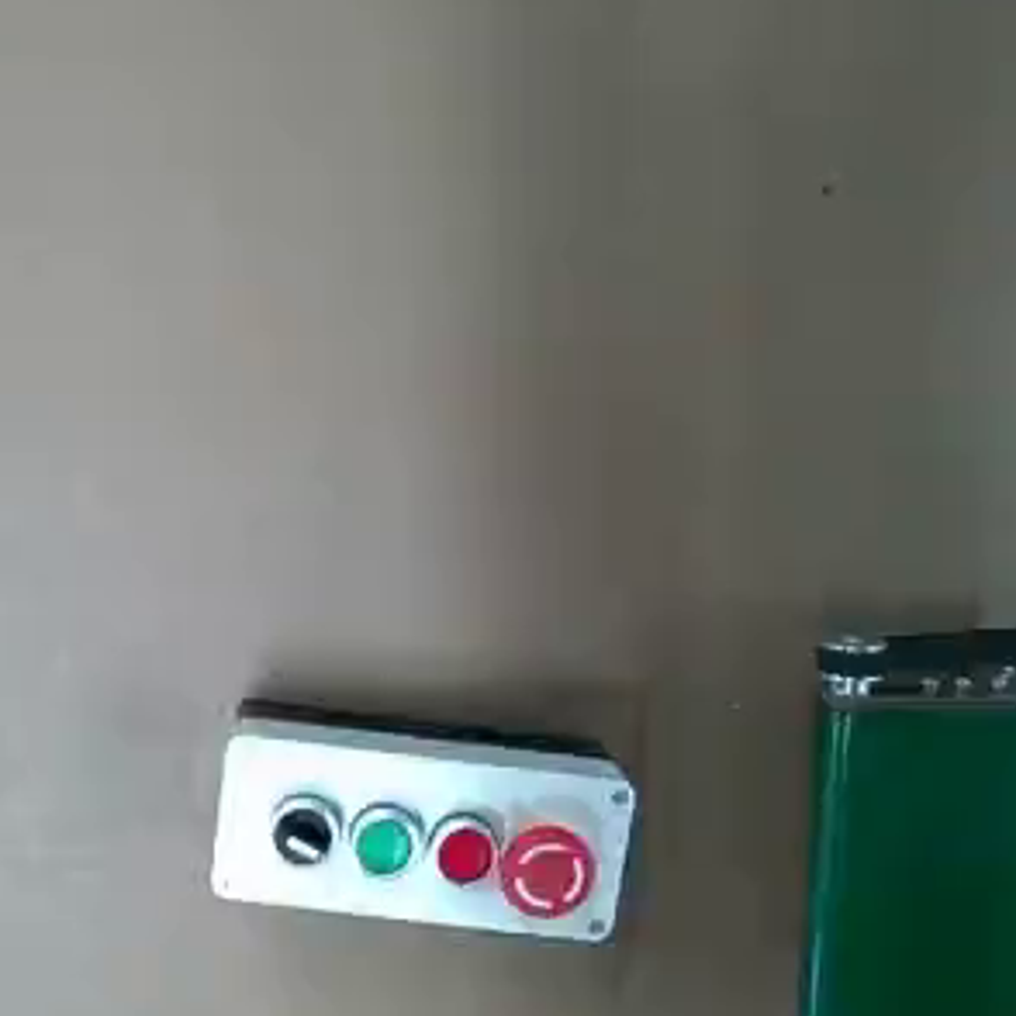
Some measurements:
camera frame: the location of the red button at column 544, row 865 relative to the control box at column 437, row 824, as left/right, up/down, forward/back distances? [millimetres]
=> 42 to the right; 15 down; 14 back
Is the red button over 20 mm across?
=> Yes
